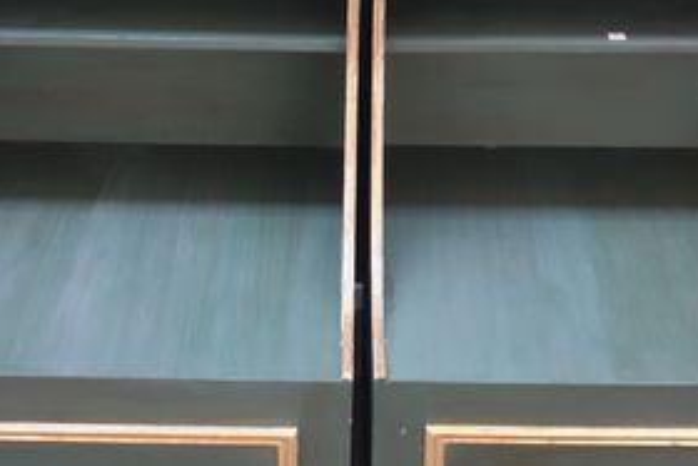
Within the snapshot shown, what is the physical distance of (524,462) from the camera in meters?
1.55

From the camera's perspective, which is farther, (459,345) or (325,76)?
(325,76)

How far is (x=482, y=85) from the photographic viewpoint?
183cm

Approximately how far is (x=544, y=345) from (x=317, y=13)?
0.44m

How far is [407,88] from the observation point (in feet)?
6.01

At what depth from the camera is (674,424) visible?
60.3 inches

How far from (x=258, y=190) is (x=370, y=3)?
0.82 feet

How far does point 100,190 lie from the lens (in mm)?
1778

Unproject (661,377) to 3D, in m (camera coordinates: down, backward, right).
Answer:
(0.14, -1.51, 0.30)

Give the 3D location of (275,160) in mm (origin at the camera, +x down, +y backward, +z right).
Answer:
(-86, -1839, -87)

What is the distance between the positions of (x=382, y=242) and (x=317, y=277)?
8 centimetres

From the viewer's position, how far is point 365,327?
189 centimetres

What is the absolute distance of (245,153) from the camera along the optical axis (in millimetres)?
1855

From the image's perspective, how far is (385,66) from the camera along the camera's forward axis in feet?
5.89

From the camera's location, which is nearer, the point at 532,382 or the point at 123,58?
the point at 532,382

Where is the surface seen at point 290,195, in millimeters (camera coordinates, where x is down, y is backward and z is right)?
(-43, -1769, -67)

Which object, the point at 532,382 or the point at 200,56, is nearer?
the point at 532,382

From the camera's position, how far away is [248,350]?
154 cm

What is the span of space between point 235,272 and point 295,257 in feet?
0.22

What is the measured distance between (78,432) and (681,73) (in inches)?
32.2

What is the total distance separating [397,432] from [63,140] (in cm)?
61
